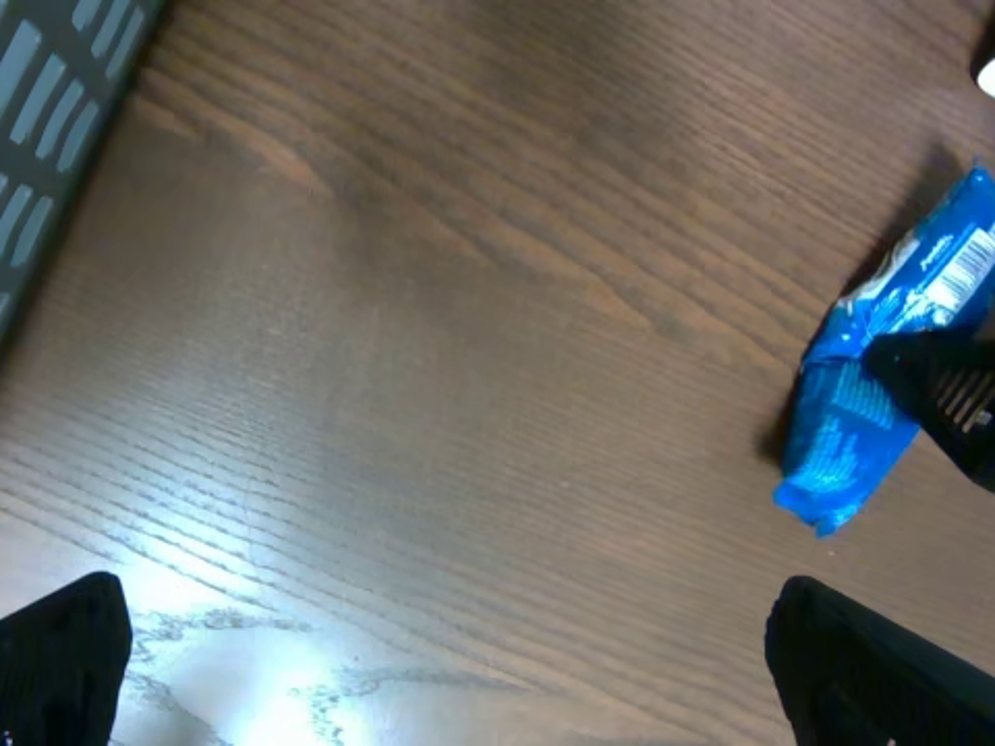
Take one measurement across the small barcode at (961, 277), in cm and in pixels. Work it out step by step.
Physical size ≈ 4.1 cm
Opposite edges: (939, 305), (993, 237)
Size in the image = √((993 − 939)² + (305 − 237)²) = 87 px
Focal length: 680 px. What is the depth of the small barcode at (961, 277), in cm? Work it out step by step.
Distance from the camera = focal length × physical size / size in the image = 680 × 4.1 / 87 = 32.0 cm
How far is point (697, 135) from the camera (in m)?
0.317
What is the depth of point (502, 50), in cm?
29.8
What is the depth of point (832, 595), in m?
0.085
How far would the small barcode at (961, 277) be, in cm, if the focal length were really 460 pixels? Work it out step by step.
Distance from the camera = focal length × physical size / size in the image = 460 × 4.1 / 87 = 21.7 cm
